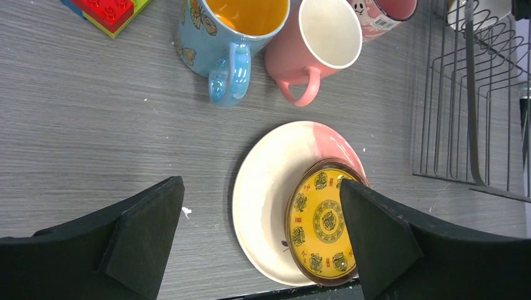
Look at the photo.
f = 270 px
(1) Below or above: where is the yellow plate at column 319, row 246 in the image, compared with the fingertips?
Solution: below
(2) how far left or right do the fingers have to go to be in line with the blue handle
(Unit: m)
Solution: left 0.027
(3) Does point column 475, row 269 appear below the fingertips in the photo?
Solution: yes
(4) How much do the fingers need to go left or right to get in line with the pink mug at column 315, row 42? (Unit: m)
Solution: right 0.064
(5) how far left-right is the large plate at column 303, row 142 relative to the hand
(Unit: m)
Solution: right 0.054
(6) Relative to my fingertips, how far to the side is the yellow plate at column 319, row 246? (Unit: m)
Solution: right 0.071
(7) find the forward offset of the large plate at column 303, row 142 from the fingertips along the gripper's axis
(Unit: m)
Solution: 0.157
